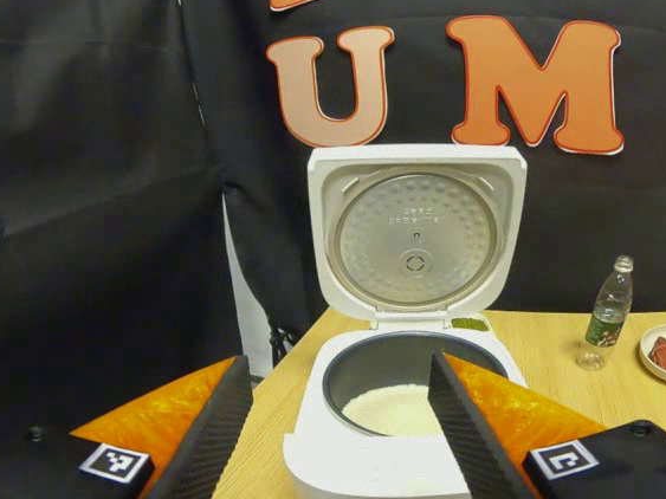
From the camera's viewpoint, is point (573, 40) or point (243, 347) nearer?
point (573, 40)

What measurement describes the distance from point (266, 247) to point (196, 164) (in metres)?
0.346

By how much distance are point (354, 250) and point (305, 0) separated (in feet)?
2.409

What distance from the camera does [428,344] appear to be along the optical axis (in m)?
0.473

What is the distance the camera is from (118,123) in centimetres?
70.1

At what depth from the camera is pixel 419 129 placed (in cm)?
74.3

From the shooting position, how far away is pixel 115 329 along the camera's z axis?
722 millimetres

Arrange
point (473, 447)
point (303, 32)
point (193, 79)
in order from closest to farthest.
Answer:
point (473, 447)
point (303, 32)
point (193, 79)

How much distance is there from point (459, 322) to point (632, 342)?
1.240ft

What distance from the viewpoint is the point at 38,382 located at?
1.707 feet

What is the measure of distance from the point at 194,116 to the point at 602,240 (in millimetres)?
1080

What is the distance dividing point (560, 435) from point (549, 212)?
725 mm

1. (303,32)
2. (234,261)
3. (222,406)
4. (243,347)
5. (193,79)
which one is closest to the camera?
(222,406)

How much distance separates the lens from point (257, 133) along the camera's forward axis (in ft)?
3.216

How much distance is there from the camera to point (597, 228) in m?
0.643

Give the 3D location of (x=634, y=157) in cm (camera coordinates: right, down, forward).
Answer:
(59.7, -18.5, 55.0)

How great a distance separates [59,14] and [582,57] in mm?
1070

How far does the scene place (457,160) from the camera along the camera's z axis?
35.7 cm

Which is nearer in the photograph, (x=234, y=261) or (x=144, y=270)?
(x=144, y=270)

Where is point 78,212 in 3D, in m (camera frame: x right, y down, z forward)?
(-0.499, -0.070, 0.619)

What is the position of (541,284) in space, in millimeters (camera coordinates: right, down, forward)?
(459, 98, 746)

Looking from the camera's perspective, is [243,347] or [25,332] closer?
[25,332]

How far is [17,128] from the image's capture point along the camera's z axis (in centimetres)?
46.2
